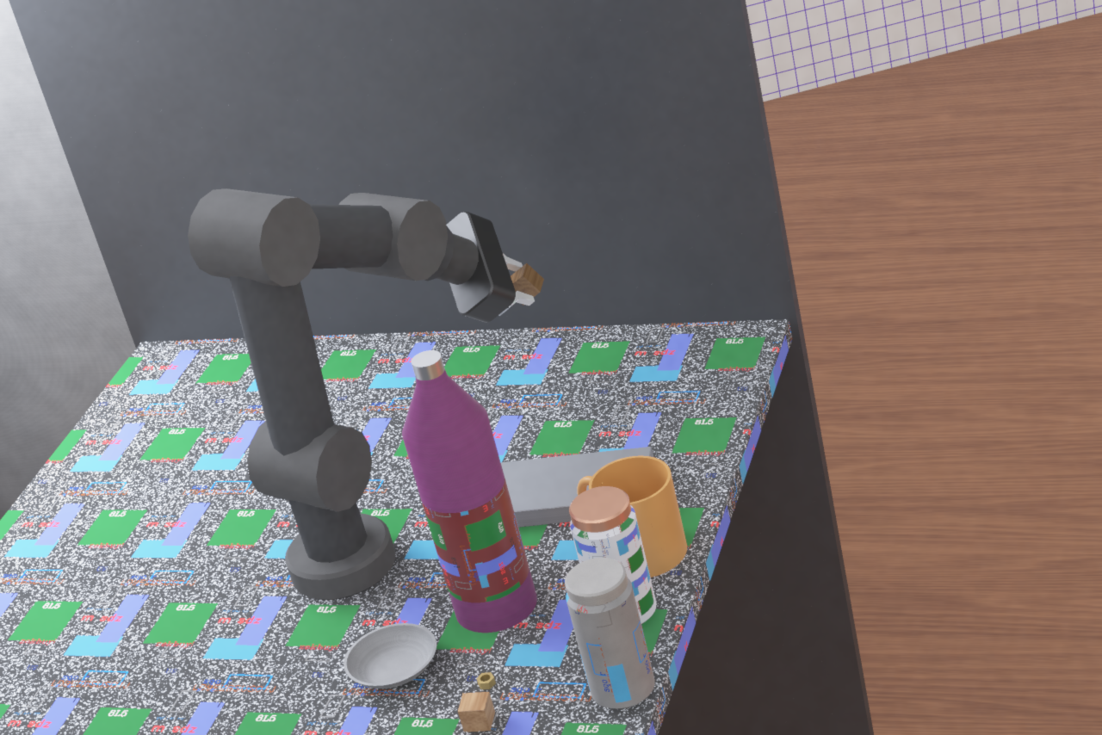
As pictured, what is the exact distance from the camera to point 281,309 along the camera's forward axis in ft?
7.094

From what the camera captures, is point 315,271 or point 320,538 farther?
point 315,271

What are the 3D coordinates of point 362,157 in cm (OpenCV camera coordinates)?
(-23.6, -26.2, 264.3)

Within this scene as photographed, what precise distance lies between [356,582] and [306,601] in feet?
0.210

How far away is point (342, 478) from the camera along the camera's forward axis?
224.9cm

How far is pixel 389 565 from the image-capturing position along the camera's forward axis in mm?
2322

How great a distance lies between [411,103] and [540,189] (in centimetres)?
18.8

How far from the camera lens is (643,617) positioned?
214.6 centimetres

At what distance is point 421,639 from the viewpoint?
7.192 feet

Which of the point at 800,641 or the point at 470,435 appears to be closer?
the point at 470,435

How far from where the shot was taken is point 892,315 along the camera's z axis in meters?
4.223

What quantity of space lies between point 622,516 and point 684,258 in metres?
0.587

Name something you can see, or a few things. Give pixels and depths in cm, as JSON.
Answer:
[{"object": "bottle", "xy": [467, 502], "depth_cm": 211.3}]

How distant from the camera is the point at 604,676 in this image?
2.026 meters

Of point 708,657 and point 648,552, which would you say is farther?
point 708,657

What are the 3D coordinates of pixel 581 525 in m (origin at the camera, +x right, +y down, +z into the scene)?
(0.030, 0.156, 2.090)

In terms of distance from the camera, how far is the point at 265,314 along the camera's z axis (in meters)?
2.160

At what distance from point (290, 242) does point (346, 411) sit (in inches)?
21.19
